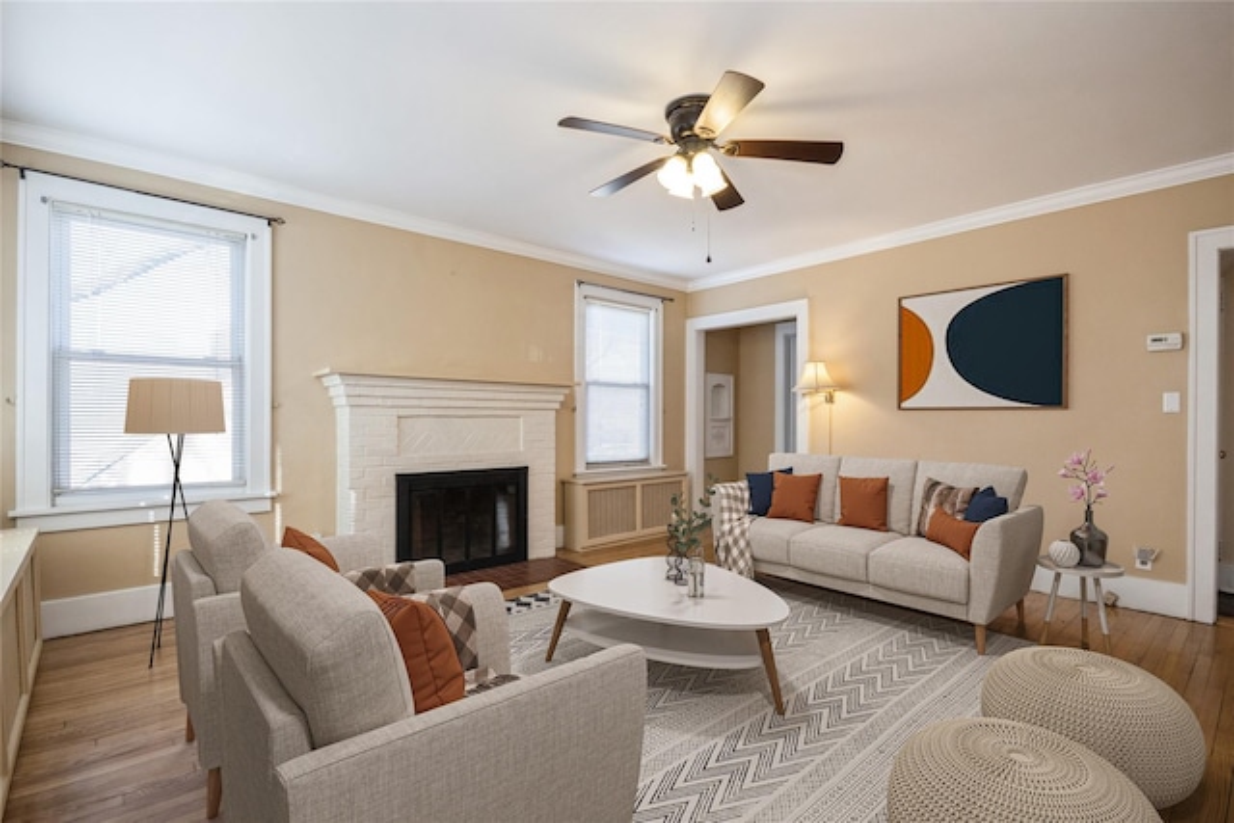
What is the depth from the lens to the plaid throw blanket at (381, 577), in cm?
233.2
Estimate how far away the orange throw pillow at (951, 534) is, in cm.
327.7
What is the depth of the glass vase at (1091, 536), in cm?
295.1
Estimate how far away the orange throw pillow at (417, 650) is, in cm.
131.1
